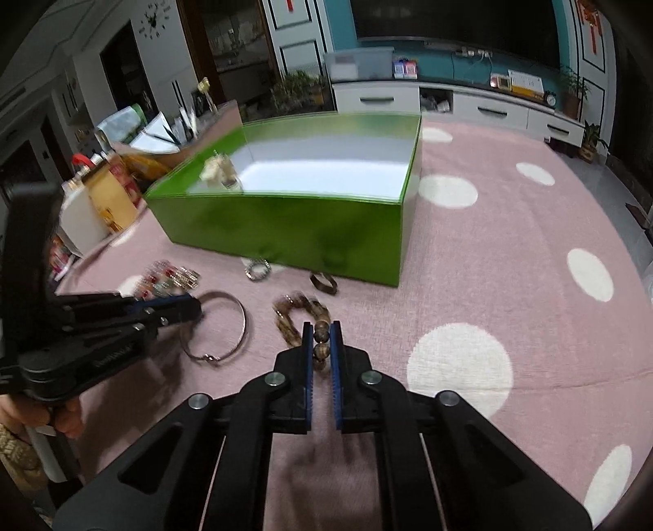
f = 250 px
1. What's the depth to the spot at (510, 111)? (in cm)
Roughly 112.0 centimeters.
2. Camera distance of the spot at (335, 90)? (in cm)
Estimated at 144.6 centimeters.
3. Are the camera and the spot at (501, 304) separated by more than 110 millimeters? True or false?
true
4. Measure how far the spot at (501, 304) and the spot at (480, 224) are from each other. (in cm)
Around 9.1 centimeters.
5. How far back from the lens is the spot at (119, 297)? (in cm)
That's 15.2 centimeters.
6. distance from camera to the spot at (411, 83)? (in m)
Roughly 1.267 meters.
